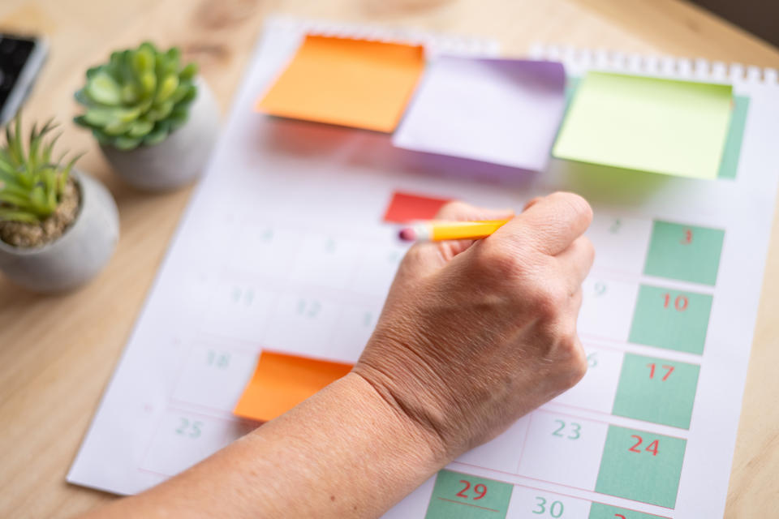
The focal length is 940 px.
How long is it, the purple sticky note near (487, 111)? 0.076 meters
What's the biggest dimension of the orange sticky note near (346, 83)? 0.083 meters
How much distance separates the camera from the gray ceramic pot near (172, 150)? 0.440 meters
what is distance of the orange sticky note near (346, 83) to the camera 0.469 meters
